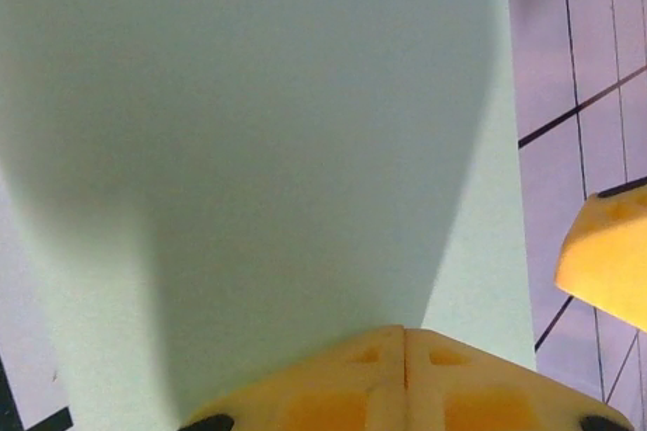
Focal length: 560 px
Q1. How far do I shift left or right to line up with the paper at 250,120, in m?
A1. 0.021 metres to the left, approximately.

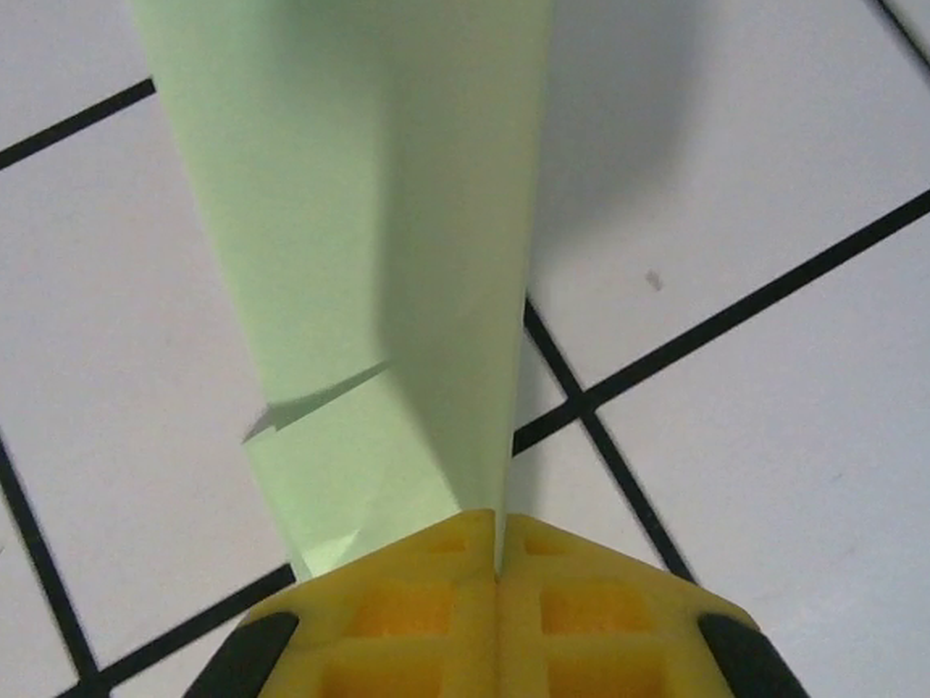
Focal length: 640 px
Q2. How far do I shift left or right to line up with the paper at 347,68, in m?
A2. 0.029 metres to the left, approximately.

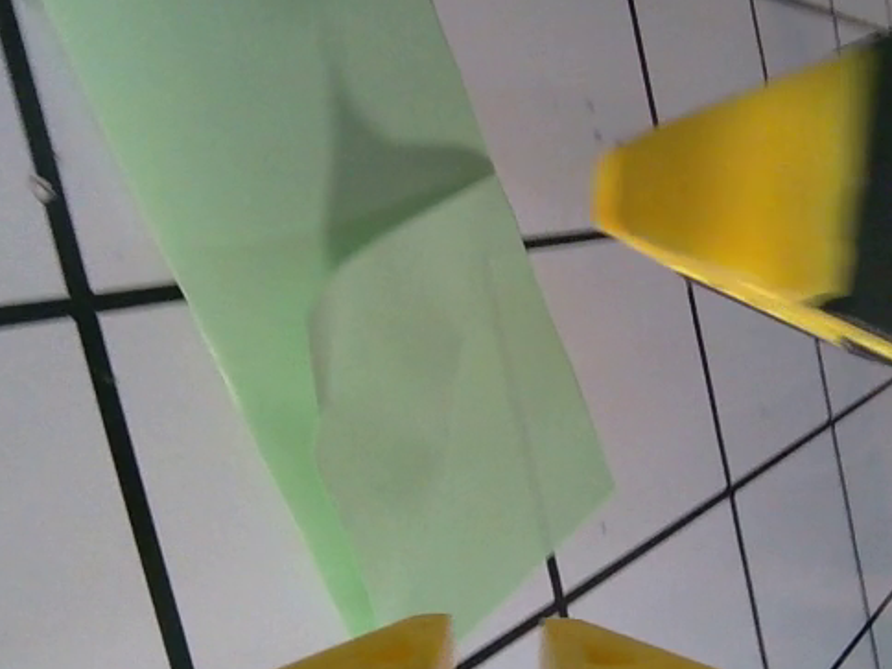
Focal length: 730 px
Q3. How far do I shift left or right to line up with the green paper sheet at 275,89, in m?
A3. 0.047 metres to the left, approximately.

